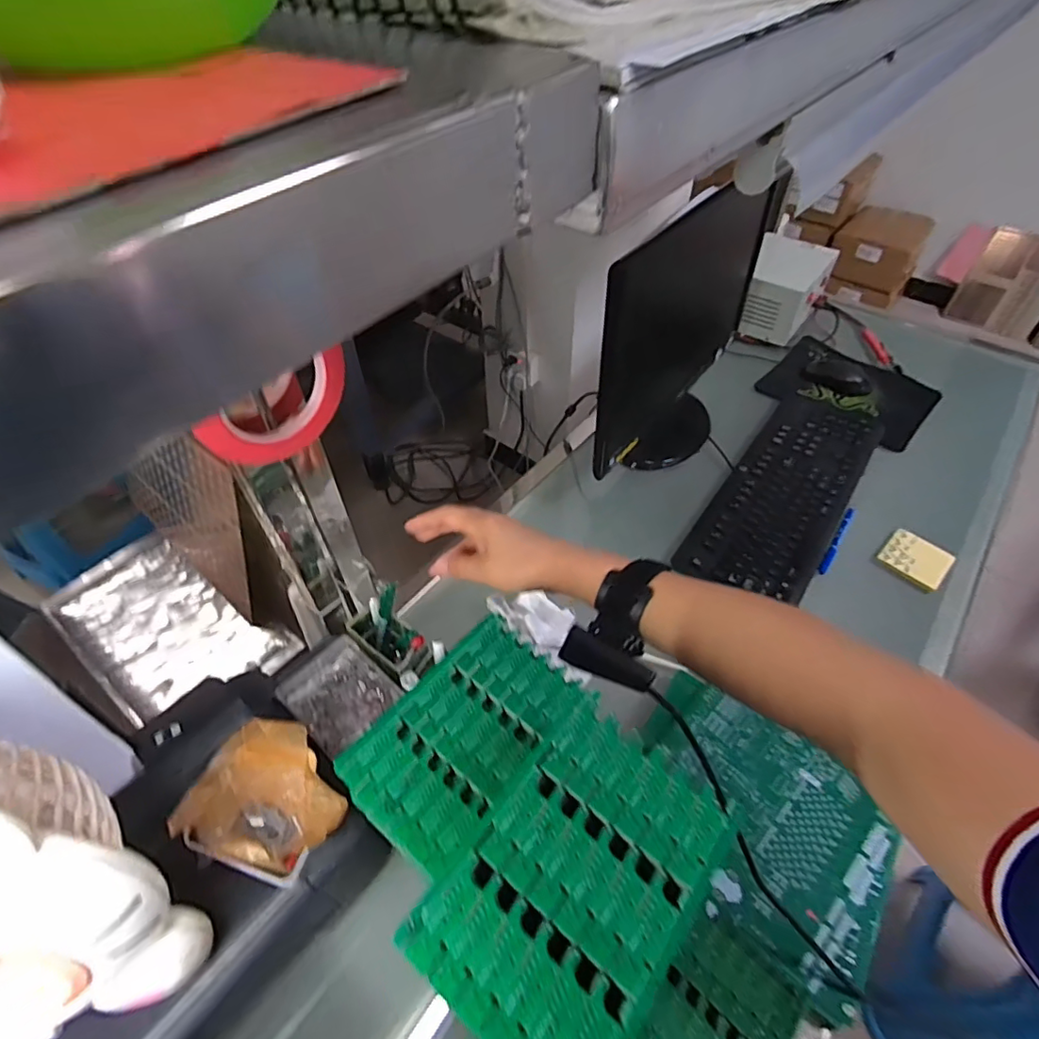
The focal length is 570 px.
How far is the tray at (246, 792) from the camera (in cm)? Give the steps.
Edges: (305, 727), (207, 858)
Real size ≈ 12.3 cm
Size in pixels = √((305 - 207)² + (858 - 727)²) = 164 px
Depth = focal length · real size / size in pixels = 570 · 12.3 / 164 = 42.8 cm
